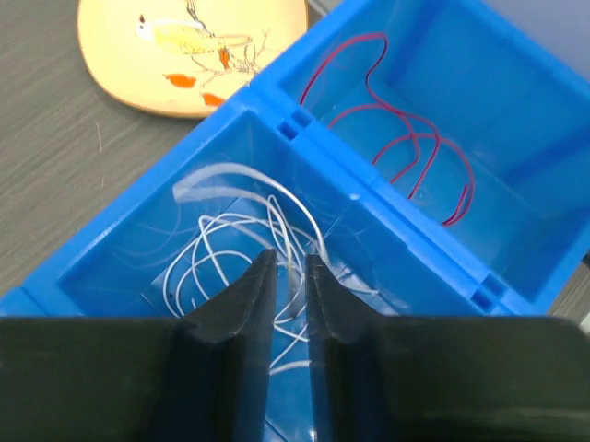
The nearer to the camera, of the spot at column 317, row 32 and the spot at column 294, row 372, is the spot at column 317, row 32.
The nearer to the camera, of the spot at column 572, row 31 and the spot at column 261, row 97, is the spot at column 261, row 97.
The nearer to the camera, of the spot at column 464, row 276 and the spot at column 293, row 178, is the spot at column 464, row 276.
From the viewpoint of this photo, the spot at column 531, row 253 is 28.6 centimetres away.
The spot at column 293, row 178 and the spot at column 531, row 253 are 20.6 centimetres apart.
